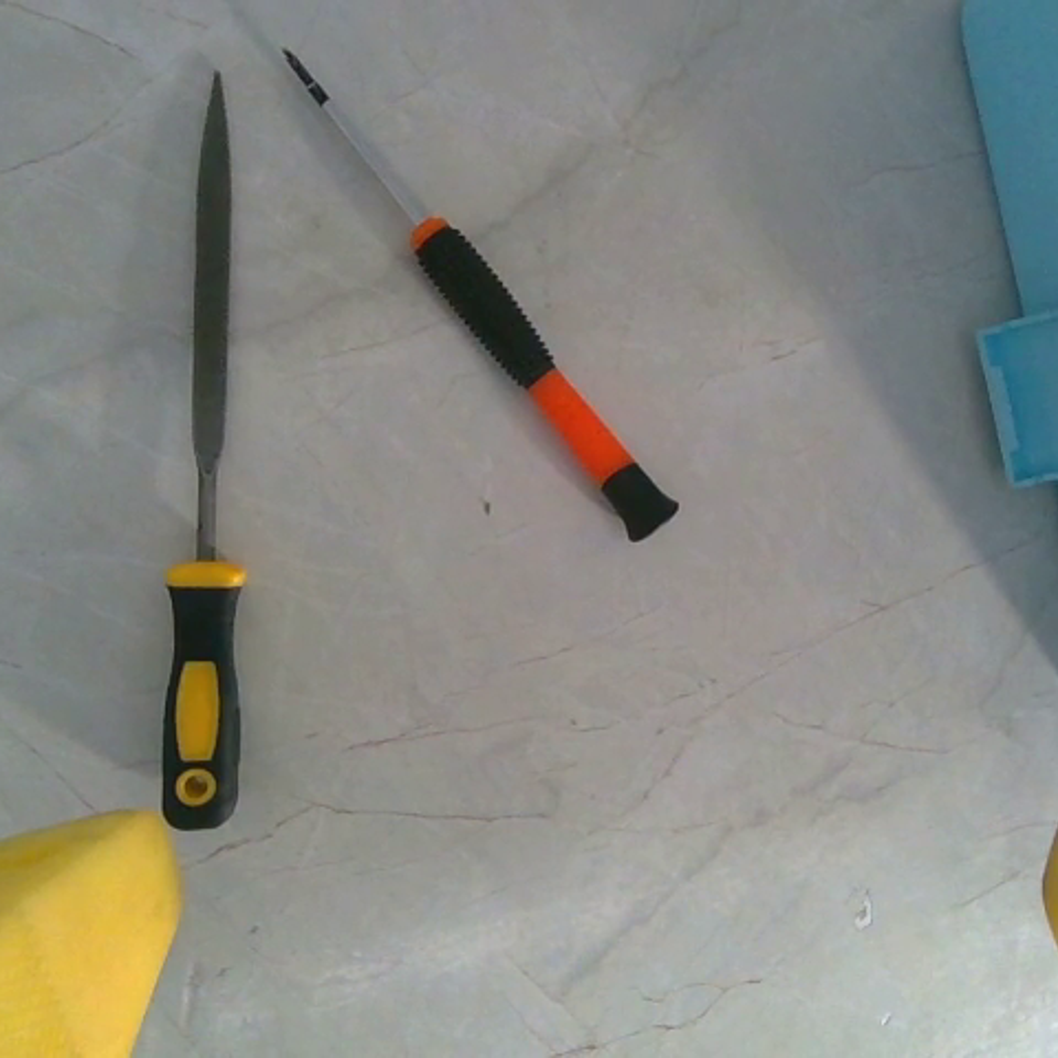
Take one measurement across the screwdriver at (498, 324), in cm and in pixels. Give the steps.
Physical size ≈ 14.6 cm
Edges: (283, 49), (658, 528)
Size in the image = √((658 − 283)² + (528 − 49)²) = 608 px
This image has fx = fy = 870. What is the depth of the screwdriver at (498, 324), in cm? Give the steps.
Distance from the camera = focal length × physical size ÷ size in the image = 870 × 14.6 ÷ 608 = 20.9 cm
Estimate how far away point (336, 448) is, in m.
0.212
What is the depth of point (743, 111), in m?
0.239
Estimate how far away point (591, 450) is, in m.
0.221
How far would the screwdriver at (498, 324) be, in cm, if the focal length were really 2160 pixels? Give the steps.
Distance from the camera = focal length × physical size ÷ size in the image = 2160 × 14.6 ÷ 608 = 51.9 cm
